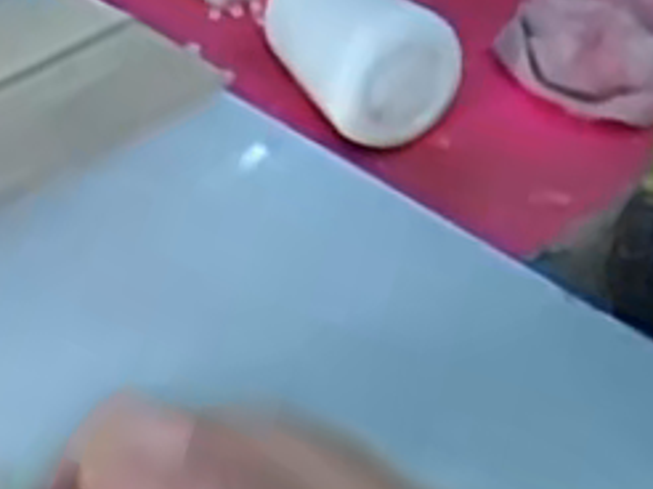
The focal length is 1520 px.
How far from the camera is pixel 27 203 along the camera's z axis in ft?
1.896

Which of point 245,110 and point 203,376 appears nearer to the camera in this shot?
point 203,376

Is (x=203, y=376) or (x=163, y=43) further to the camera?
(x=163, y=43)

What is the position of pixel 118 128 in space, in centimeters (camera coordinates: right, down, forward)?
(-8.7, -4.8, 62.9)

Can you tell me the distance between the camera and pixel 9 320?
54.1 centimetres

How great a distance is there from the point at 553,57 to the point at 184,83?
0.183 metres

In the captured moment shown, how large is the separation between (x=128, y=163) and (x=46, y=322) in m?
0.092

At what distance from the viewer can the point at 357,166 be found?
0.655 m

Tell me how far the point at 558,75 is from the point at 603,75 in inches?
0.83

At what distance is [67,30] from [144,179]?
123mm

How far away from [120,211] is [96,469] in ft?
0.870

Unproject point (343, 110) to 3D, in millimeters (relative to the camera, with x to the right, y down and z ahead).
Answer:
(8, -60, 682)

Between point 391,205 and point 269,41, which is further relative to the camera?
point 269,41

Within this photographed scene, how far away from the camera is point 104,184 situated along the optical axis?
0.596m

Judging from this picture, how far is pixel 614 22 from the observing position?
737mm

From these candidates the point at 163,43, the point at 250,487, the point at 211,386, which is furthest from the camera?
the point at 163,43

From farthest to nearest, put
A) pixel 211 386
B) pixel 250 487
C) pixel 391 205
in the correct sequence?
pixel 391 205
pixel 211 386
pixel 250 487

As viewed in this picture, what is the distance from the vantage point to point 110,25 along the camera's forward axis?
691 mm

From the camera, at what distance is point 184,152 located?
62.3 centimetres

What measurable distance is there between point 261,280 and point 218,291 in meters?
0.017

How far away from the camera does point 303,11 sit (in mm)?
705

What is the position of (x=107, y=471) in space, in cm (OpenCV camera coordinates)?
(-4.8, 4.9, 33.4)

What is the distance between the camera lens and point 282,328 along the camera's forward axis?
56.4 cm
